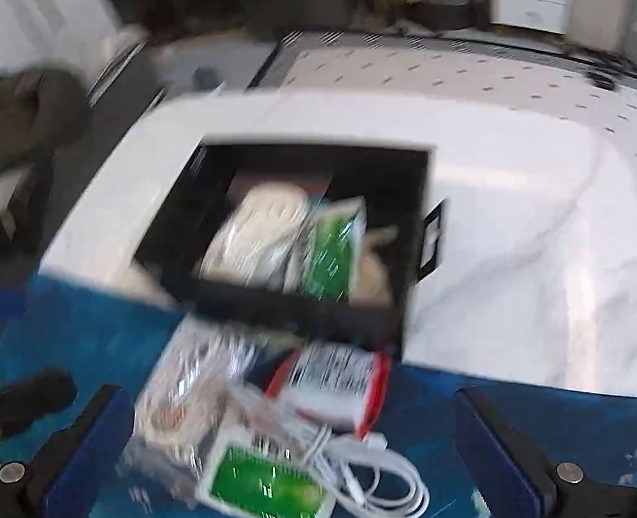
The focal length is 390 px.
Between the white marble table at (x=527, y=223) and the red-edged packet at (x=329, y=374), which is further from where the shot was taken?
The white marble table
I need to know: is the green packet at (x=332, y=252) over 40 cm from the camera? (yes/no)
No
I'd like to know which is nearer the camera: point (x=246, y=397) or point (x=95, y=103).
Point (x=246, y=397)
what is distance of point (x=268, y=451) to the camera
About 20.3 cm
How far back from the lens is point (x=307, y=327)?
About 22.0 cm
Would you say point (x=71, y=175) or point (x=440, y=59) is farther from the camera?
Point (x=440, y=59)
